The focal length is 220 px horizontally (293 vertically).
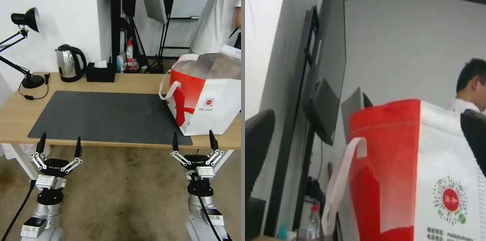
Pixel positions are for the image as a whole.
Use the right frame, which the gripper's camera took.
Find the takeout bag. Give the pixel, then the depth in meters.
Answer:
(449, 189), 0.313 meters

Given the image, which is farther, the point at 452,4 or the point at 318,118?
the point at 452,4

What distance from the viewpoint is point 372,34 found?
10.437ft

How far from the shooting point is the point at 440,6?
3272 millimetres

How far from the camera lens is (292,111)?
106.7 centimetres

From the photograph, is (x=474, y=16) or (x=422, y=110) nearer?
(x=422, y=110)

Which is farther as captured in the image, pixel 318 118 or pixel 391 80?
pixel 391 80

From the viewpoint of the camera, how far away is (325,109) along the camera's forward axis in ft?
3.774

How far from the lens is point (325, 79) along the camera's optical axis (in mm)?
1055

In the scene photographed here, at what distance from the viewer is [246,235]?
0.715 metres

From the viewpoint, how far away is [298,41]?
1.288 metres

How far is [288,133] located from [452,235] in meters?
0.899

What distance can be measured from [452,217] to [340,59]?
1239 millimetres

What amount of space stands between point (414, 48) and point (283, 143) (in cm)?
249.5

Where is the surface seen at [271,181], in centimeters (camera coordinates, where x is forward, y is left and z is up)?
(114.5, 49.7, -24.2)

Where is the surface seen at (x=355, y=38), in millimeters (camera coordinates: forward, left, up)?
(3168, 142, 871)

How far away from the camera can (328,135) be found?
4.443 ft

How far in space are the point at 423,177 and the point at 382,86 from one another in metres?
2.760
